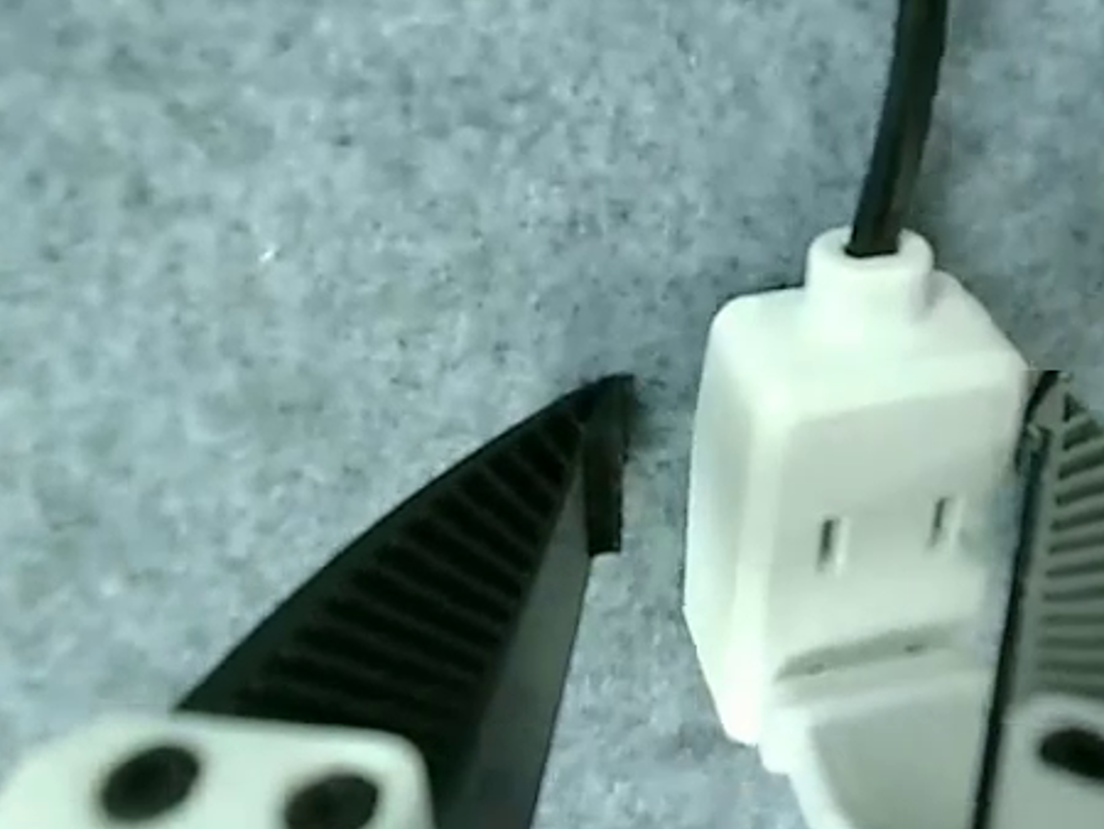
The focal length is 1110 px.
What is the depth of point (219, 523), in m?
0.110
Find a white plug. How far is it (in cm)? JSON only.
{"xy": [864, 388], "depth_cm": 9.8}
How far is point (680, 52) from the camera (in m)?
0.098
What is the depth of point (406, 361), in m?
0.107
